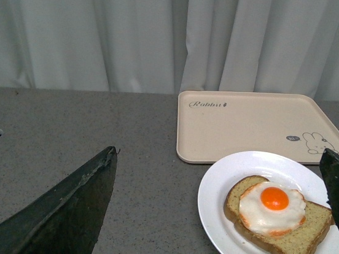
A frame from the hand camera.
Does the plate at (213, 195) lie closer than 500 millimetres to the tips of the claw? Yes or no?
yes
